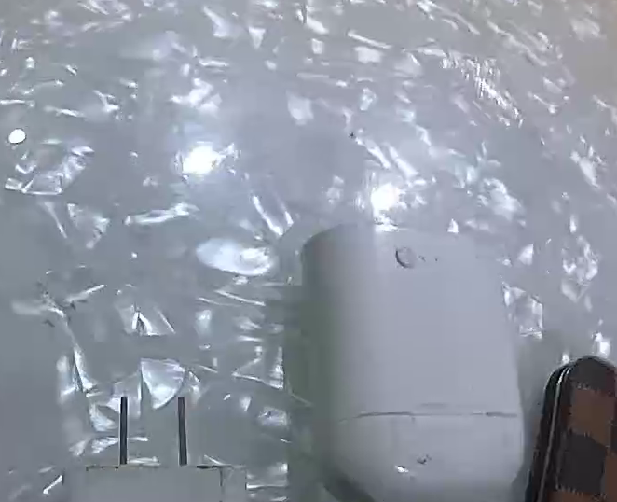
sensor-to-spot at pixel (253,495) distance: 127 mm
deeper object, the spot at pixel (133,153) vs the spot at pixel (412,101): the spot at pixel (412,101)
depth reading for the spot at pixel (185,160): 161 mm
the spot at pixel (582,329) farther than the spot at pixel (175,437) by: 52 mm
